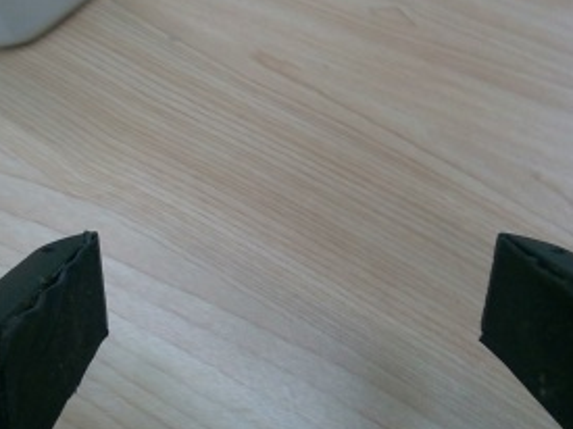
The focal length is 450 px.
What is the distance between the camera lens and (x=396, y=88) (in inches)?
7.49

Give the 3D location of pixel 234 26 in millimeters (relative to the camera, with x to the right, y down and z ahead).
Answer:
(-23, -83, 201)

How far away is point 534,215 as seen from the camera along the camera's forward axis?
164mm

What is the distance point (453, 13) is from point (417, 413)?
0.18 meters

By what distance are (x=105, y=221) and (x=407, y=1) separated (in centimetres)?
17.4

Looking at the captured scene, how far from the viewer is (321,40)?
201 millimetres

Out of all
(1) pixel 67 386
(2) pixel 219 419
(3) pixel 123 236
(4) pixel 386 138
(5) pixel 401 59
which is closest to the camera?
(1) pixel 67 386

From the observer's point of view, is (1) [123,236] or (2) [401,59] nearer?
(1) [123,236]

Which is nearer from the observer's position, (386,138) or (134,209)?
(134,209)

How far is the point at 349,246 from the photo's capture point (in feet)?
0.49

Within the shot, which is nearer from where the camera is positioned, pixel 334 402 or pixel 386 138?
pixel 334 402

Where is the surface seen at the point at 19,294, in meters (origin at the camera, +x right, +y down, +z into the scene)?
(-0.040, 0.012, 0.064)

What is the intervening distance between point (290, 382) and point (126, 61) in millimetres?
142

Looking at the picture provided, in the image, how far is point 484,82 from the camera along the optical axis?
7.77 inches

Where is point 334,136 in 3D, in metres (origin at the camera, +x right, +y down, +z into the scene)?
(0.018, -0.029, 0.174)

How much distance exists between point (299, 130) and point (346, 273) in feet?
0.20

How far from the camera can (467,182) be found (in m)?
0.17

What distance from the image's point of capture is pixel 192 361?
0.13 meters

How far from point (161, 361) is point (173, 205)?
0.171 ft

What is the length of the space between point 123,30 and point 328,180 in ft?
0.37

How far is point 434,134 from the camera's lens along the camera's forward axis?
179mm

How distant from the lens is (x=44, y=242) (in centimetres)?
14.0

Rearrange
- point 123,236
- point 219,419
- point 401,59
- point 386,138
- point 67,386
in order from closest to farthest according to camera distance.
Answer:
1. point 67,386
2. point 219,419
3. point 123,236
4. point 386,138
5. point 401,59
